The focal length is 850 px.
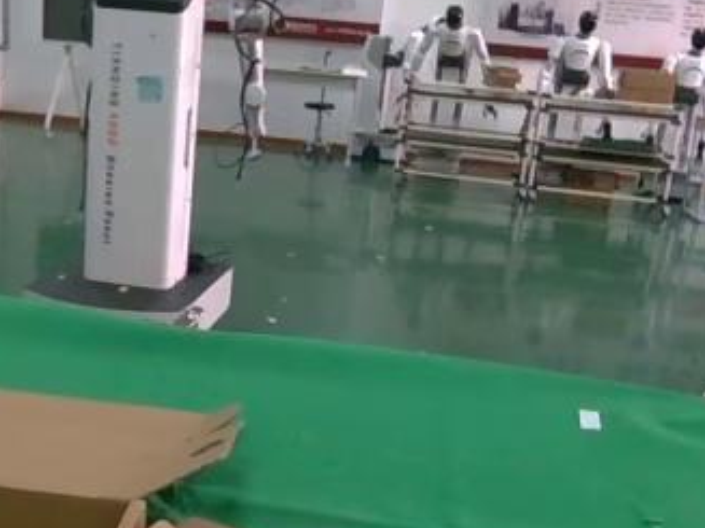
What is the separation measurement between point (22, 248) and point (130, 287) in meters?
1.53

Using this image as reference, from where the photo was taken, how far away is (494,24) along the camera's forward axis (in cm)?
652.9

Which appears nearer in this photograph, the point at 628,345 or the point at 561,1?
the point at 628,345

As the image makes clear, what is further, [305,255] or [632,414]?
[305,255]

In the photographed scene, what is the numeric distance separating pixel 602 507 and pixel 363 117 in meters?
6.13

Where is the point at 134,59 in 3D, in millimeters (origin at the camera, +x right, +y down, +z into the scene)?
(-636, -597, 2425)

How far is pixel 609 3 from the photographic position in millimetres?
6415

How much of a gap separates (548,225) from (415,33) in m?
1.87

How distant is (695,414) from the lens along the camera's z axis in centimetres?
73.7

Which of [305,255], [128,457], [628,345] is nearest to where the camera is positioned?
[128,457]

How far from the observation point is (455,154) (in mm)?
6272

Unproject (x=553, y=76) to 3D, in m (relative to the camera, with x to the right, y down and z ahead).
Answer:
(1.394, -1.317, 6.114)

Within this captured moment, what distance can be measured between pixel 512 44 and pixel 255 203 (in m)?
2.63

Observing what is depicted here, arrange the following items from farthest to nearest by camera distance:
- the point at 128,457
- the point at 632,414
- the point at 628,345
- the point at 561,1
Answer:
the point at 561,1
the point at 628,345
the point at 632,414
the point at 128,457

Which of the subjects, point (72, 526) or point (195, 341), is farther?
point (195, 341)

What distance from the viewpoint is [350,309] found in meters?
3.48

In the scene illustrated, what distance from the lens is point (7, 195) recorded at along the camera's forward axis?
481.8 centimetres

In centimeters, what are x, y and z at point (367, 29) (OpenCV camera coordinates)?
(10.3, -180.5, 656.8)

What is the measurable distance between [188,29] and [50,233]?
2.06m

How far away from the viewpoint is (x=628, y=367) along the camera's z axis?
3.17 metres

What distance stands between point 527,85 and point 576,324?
320.5cm

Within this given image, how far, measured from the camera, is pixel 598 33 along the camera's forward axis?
6418 millimetres

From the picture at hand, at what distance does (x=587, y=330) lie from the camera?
3539 mm
